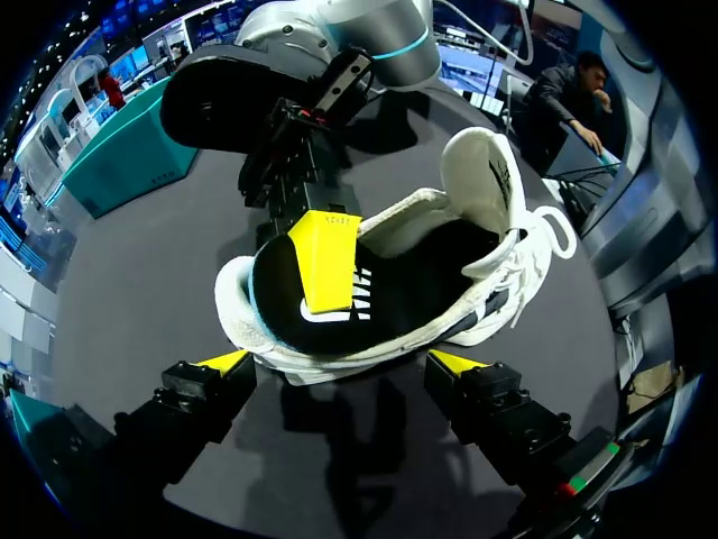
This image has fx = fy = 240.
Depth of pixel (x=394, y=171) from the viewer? 28.6 cm
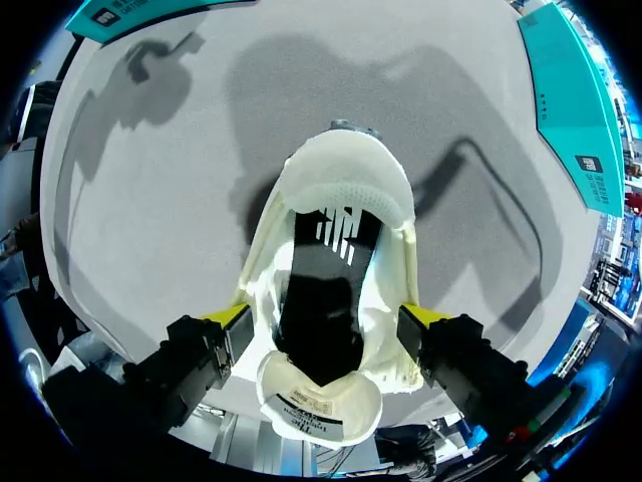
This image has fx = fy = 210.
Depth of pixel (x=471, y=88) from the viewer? 15.6 cm
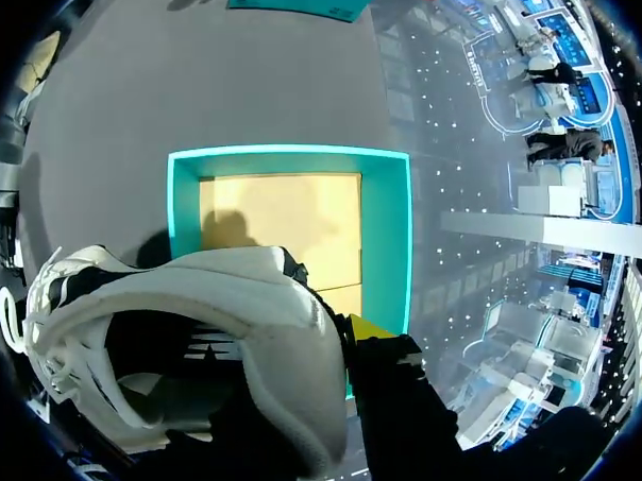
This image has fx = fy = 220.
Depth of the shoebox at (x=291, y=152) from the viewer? 23.5 cm
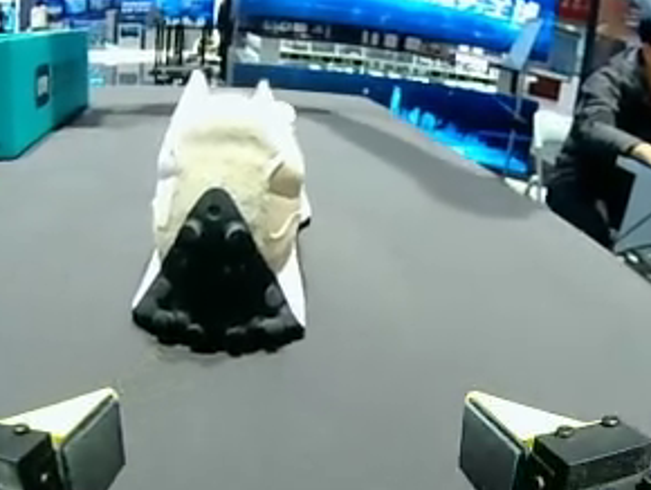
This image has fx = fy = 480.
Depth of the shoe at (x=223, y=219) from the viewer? 19.9 cm
